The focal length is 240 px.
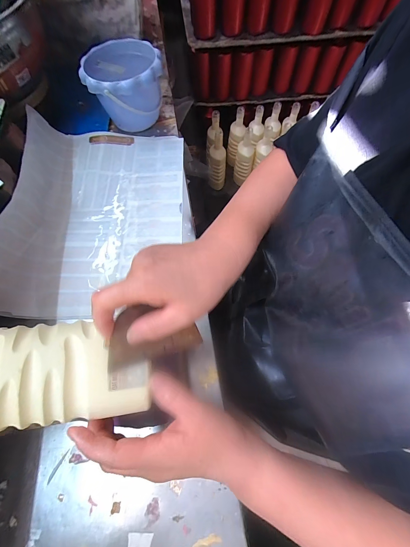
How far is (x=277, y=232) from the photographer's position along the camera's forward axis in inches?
10.00

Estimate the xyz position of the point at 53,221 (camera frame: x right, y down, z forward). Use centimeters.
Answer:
(-27.9, -9.5, 44.8)

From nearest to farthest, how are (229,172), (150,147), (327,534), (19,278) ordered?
(327,534) < (19,278) < (150,147) < (229,172)

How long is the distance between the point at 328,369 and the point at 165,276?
0.515 ft

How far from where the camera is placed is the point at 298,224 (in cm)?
22.2

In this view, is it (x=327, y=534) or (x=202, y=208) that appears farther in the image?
(x=202, y=208)

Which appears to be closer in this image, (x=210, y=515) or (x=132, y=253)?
(x=210, y=515)

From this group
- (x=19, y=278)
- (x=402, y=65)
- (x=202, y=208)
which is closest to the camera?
(x=402, y=65)

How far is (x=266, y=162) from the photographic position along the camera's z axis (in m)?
0.311

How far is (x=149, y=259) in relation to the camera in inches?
8.28

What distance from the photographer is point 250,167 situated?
108.2cm

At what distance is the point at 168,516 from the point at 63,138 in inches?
25.87

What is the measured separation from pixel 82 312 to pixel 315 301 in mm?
334

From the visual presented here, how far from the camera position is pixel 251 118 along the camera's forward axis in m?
1.130

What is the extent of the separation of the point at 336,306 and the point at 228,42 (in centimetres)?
112.3

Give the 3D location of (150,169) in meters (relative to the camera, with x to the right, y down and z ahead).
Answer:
(-0.110, -0.212, 0.494)

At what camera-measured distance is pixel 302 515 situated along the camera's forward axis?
0.201 meters

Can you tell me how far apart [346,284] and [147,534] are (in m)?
0.348

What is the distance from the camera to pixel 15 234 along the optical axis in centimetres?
39.1

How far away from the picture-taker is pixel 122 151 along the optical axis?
511mm

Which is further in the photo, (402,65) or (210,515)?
(210,515)

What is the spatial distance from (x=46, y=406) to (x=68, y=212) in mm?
365

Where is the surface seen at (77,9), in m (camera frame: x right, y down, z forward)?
(-0.281, -0.581, 0.534)
